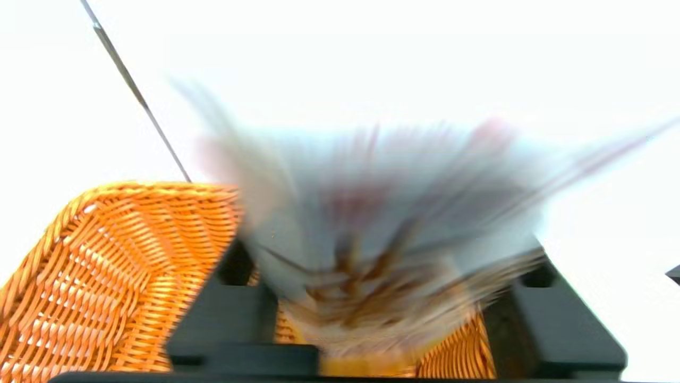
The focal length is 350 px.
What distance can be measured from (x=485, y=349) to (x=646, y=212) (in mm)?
184

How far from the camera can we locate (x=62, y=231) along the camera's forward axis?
245 millimetres

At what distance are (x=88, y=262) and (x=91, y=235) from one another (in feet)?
0.07

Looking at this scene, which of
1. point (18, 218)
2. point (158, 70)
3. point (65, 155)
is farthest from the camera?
point (18, 218)

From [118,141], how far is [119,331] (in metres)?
0.15

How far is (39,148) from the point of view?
258 mm

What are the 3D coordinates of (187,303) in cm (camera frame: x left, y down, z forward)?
(13.3, 9.2, 29.5)

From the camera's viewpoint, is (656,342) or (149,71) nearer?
(149,71)

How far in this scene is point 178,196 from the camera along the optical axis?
0.26 metres

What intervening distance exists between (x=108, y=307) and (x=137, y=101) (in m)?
0.16

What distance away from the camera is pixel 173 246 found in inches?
11.67

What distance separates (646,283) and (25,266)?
0.49 meters

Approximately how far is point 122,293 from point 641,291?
441 mm

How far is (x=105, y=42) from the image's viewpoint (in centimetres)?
18.1

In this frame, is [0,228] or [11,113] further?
[0,228]

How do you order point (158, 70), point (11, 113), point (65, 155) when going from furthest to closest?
point (65, 155) → point (11, 113) → point (158, 70)

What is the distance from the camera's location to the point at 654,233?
0.28 m

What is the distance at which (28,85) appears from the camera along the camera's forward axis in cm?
20.8

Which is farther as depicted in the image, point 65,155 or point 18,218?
point 18,218

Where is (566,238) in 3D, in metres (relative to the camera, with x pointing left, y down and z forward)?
(-0.193, 0.037, 0.297)

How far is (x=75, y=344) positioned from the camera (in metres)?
0.24

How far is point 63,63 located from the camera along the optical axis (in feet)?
0.64

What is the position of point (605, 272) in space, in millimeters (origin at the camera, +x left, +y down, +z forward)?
(-242, 70, 315)
